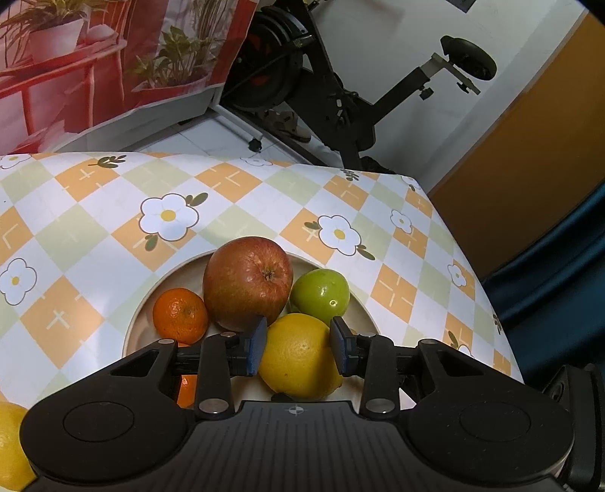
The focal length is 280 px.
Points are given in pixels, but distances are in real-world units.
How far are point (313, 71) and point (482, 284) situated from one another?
3.145ft

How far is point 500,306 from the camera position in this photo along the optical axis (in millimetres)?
689

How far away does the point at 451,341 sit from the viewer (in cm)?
29.0

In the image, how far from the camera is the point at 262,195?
11.72 inches

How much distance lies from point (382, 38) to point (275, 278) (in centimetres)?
123.9

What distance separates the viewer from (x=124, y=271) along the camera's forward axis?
0.631ft

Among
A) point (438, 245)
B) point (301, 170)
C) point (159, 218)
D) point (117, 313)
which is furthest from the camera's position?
point (438, 245)

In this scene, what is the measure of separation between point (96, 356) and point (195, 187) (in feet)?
0.608

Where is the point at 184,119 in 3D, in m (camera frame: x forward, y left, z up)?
(0.972, 0.449, 0.547)

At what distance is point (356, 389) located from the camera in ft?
0.667

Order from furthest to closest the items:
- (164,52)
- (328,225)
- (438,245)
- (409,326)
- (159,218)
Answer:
1. (164,52)
2. (438,245)
3. (328,225)
4. (409,326)
5. (159,218)

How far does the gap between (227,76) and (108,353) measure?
1.231m

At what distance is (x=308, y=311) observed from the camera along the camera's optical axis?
0.201 m

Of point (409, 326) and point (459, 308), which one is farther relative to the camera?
point (459, 308)

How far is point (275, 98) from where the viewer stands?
1.040m

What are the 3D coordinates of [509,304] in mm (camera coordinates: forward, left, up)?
(658, -630, -144)

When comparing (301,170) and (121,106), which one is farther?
(121,106)

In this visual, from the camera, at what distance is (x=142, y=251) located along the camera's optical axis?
0.681 feet

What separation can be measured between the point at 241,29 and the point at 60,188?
94.3 cm

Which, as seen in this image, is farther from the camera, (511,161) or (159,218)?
(511,161)

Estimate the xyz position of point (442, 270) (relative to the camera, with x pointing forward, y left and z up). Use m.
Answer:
(0.356, -0.201, -0.019)

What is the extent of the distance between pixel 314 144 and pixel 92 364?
1345mm

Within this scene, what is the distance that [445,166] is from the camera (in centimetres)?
105.6
